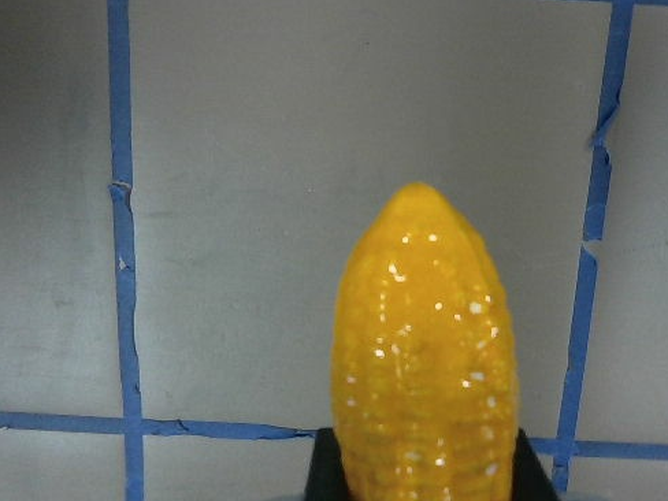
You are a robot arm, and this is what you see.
[request] For the point at (578, 460) and the point at (349, 279), which is farther from the camera?
[reply] the point at (578, 460)
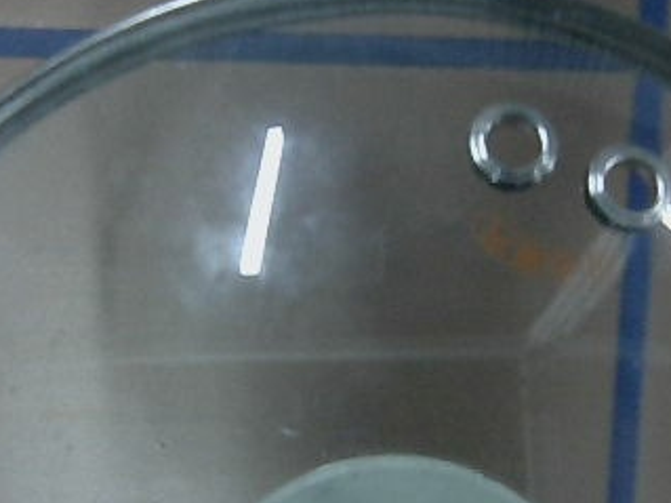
[request] For the point at (230, 167) and the point at (430, 468), which is farther from the camera?
[reply] the point at (230, 167)
